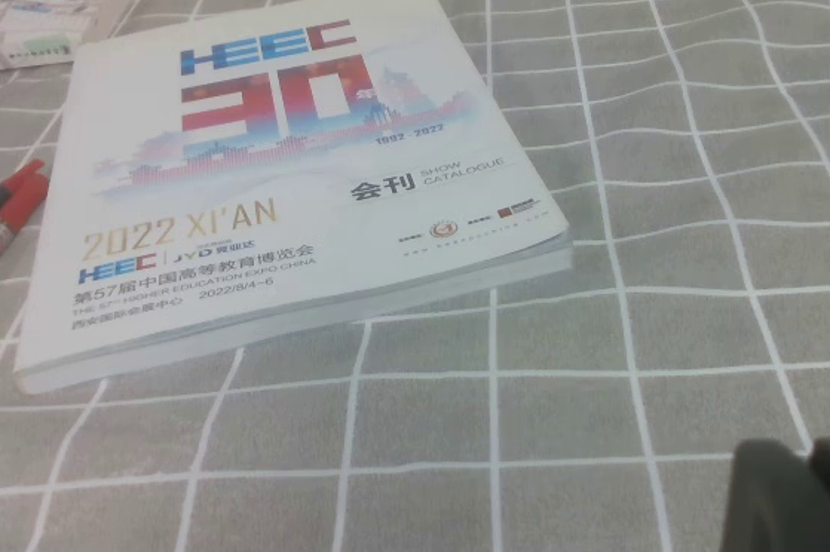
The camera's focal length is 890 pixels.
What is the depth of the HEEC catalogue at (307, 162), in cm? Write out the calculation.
Physical size ≈ 20.1 cm
Edges: (42, 223), (503, 118)
Size in the image = √((503 − 42)² + (223 − 118)²) = 473 px
Distance = focal length × physical size ÷ size in the image = 890 × 20.1 ÷ 473 = 37.8 cm
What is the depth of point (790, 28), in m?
0.450
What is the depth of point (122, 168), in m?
0.399
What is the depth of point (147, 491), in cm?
28.0
